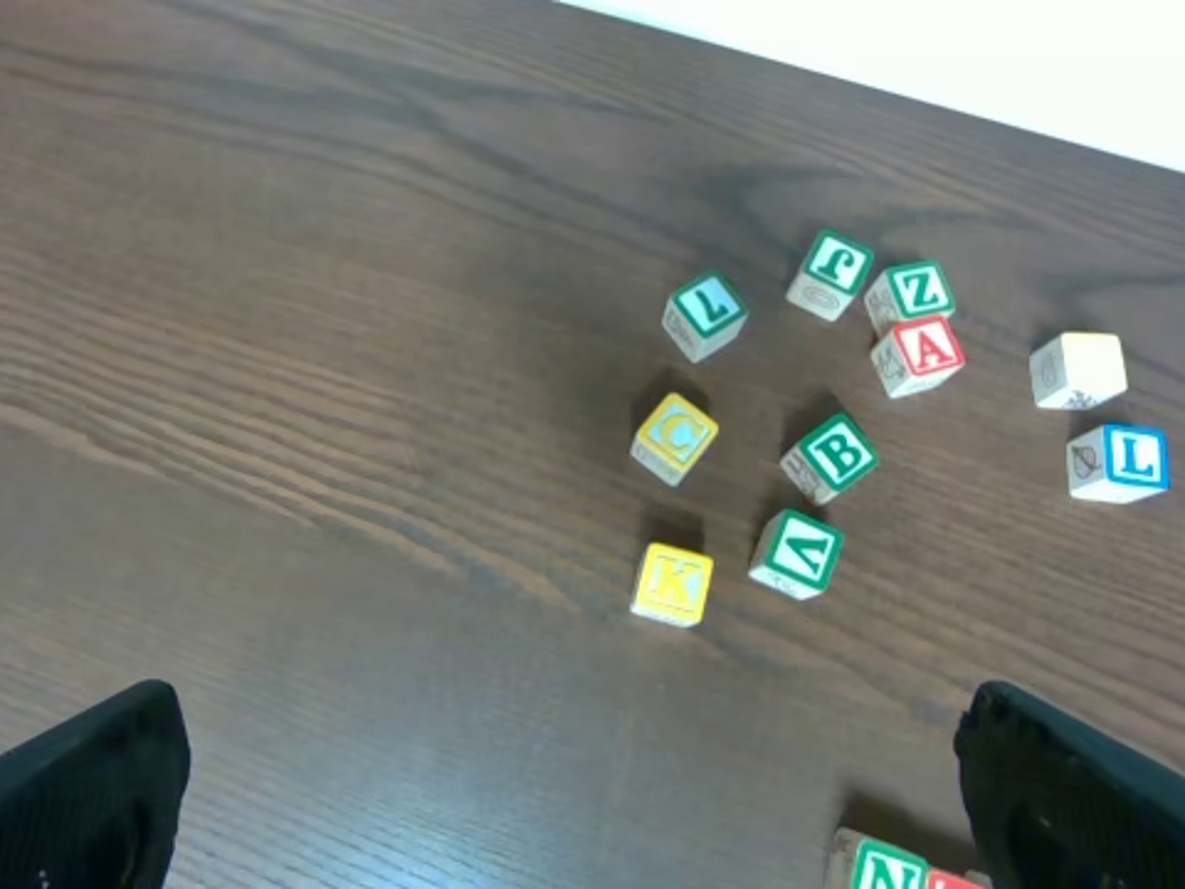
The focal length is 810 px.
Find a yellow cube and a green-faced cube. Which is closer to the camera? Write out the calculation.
Yellow cube: pixel (677, 569), depth ≈ 36.3 cm
Green-faced cube: pixel (838, 262), depth ≈ 41.2 cm
Depths: 36.3 < 41.2
Closer to the camera: yellow cube
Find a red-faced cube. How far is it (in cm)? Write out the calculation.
Location: (919, 356)
Edges: (901, 325), (932, 387)
Apparent span = √((932 − 901)² + (387 − 325)²) = 69 px
Actual span ≈ 3.5 cm
Distance from the camera = focal length × actual span ÷ apparent span = 810 × 3.5 ÷ 69 = 41.1 cm
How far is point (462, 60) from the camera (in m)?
0.480
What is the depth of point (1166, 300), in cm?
44.5
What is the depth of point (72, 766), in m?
0.075
